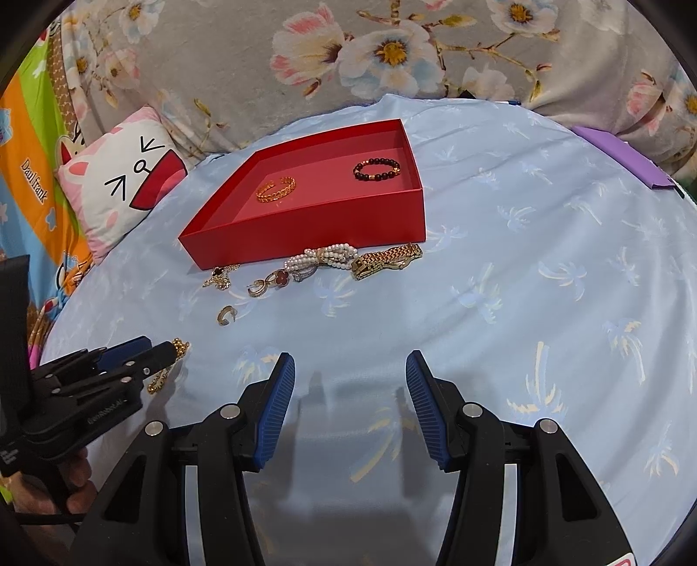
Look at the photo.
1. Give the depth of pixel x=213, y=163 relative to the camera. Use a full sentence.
In camera coordinates, pixel x=213, y=163 has a depth of 56.3 centimetres.
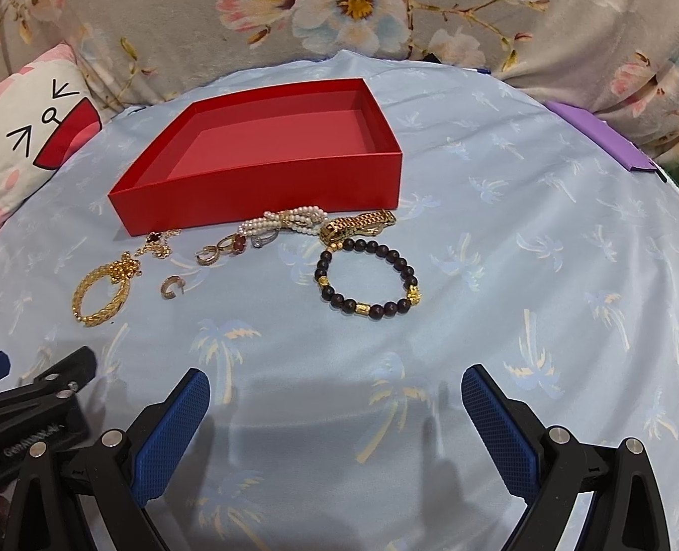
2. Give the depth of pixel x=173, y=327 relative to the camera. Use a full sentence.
In camera coordinates, pixel x=173, y=327 has a depth of 17.5 centimetres.
